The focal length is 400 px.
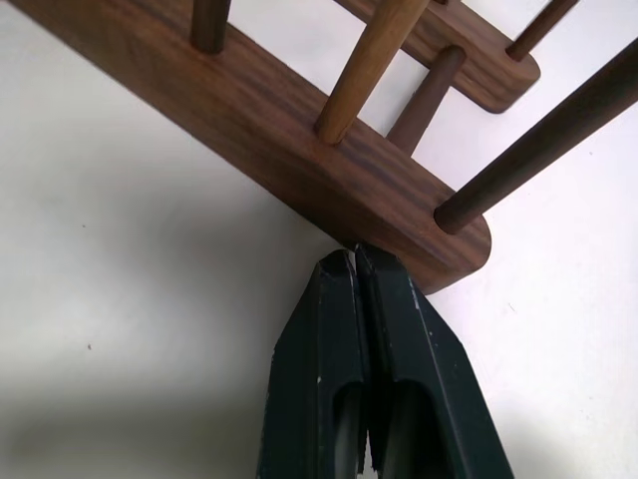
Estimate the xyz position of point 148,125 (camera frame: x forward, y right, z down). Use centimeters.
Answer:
(10.4, -4.4, -3.0)

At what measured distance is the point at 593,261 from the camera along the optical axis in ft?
0.450

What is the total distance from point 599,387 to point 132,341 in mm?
127

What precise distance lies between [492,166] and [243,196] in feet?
0.198

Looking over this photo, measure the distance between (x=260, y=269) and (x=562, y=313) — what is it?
0.095 m

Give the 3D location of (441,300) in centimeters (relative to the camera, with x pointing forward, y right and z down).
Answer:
(11.1, 3.5, 1.7)

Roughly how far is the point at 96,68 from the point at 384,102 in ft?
0.310

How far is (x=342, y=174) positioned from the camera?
0.092 meters

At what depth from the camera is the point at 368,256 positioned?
0.089 metres

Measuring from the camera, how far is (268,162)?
9.9 centimetres

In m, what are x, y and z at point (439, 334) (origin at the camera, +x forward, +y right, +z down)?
(0.066, 0.021, 0.016)

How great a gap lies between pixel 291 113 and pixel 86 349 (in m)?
0.068

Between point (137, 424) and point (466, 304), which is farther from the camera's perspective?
point (466, 304)

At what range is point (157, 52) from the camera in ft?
0.303

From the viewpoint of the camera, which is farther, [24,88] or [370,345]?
[24,88]

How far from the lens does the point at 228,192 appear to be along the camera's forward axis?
104mm

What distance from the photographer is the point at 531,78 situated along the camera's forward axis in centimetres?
15.9

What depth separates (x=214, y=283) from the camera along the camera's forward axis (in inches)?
3.60

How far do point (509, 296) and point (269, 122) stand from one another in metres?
0.086

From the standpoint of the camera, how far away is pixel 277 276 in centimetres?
9.8
